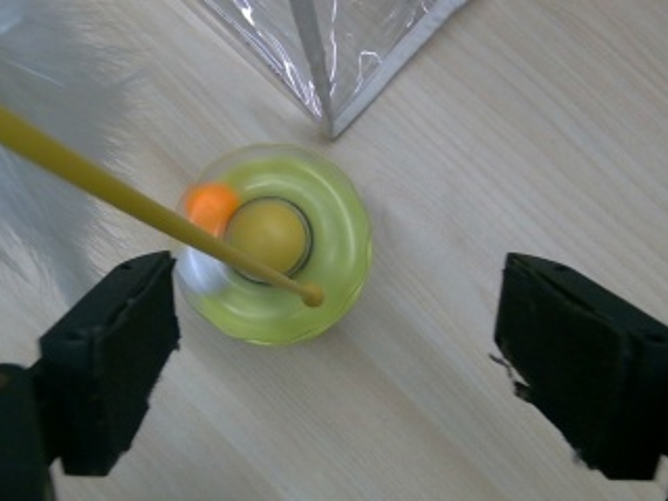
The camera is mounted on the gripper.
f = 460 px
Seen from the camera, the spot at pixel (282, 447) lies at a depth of 0.230m.
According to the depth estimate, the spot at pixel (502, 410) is 0.247m from the camera.
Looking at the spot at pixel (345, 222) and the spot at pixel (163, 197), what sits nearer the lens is the spot at pixel (345, 222).
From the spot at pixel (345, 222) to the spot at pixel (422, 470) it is 0.139m.
